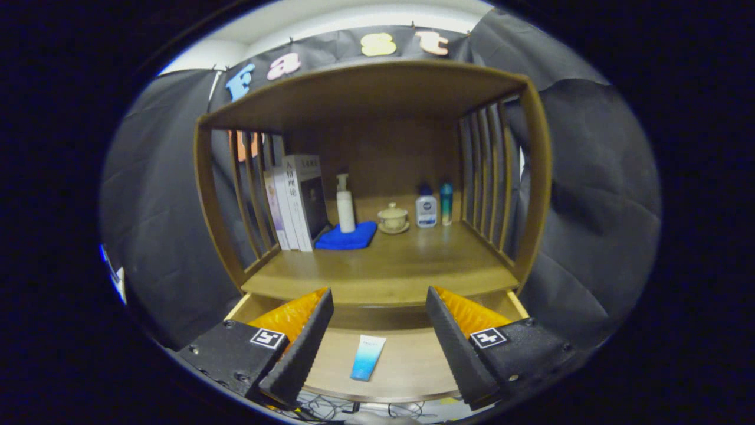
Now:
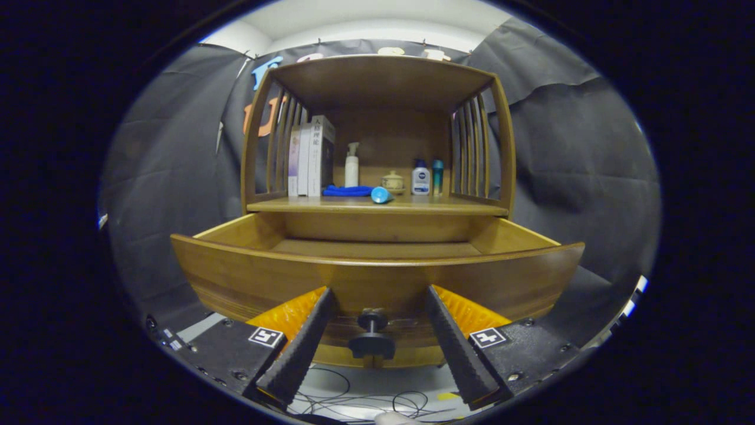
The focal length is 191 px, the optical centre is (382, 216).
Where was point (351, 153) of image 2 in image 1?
[342, 187]
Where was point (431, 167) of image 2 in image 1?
[438, 193]
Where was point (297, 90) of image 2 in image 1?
[254, 125]
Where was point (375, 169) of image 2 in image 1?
[372, 201]
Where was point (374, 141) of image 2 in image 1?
[368, 164]
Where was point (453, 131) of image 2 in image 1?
[464, 144]
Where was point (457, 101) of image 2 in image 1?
[468, 106]
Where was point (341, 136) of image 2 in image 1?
[328, 164]
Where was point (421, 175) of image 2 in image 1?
[426, 205]
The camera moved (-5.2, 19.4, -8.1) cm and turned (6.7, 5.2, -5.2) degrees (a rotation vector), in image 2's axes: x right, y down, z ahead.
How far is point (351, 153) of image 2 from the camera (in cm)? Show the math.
Same point in image 1: (342, 187)
Lens distortion: too large to triangulate
Depth by eye ≈ 59.6 cm
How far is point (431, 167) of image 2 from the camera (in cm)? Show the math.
Same point in image 1: (438, 193)
Lens distortion: too large to triangulate
Depth by eye ≈ 64.0 cm
